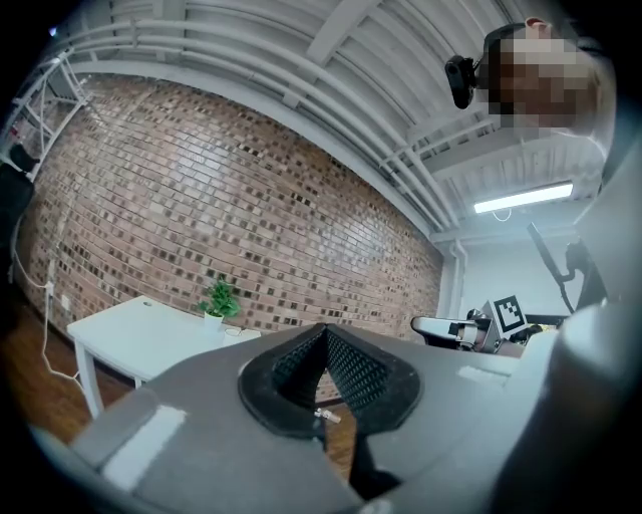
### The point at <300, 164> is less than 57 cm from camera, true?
No.

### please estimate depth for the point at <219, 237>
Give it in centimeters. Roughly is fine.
Approximately 85 cm.

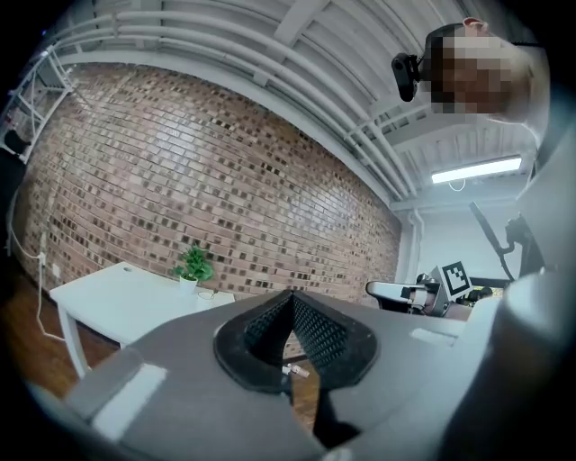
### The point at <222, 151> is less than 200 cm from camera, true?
Yes.

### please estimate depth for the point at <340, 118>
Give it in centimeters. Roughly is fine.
Approximately 109 cm.

